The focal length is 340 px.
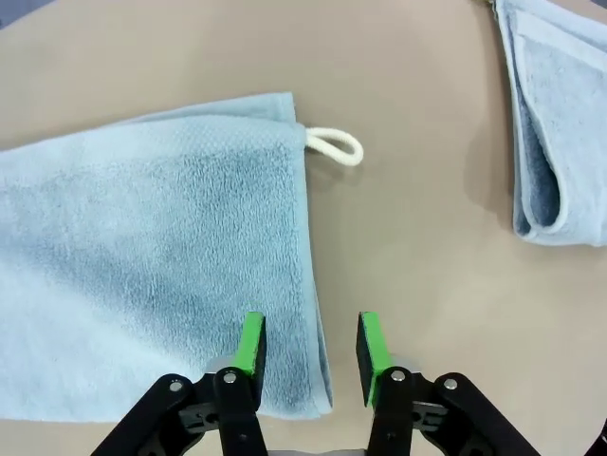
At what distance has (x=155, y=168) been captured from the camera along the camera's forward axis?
155 mm

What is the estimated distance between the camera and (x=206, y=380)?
0.100m

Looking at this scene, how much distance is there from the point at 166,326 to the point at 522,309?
24.0 centimetres

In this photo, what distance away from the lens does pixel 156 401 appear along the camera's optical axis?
0.284 ft

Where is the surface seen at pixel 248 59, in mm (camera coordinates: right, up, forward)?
(-29, 89, 158)

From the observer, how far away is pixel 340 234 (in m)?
0.183

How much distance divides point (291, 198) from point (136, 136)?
0.084 meters

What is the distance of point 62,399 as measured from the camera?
0.549ft

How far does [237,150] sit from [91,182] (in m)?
0.079

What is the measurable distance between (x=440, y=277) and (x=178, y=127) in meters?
0.169

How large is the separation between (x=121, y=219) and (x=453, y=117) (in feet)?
0.629

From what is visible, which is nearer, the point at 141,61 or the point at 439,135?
the point at 141,61

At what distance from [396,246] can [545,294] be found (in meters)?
0.145

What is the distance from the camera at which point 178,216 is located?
0.534 ft

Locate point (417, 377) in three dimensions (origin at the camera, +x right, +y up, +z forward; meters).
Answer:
(0.035, -0.044, 0.097)

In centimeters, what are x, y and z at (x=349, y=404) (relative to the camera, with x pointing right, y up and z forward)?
(2.9, -11.1, 20.6)

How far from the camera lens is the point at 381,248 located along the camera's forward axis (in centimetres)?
18.8

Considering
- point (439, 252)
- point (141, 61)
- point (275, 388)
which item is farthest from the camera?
point (439, 252)

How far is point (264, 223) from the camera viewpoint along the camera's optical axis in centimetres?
16.8

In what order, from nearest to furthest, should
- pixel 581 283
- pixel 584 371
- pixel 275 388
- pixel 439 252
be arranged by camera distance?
pixel 275 388 < pixel 439 252 < pixel 581 283 < pixel 584 371

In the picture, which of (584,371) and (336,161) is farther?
(584,371)

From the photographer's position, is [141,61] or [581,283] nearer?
[141,61]

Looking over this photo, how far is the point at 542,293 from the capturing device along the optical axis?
218 millimetres
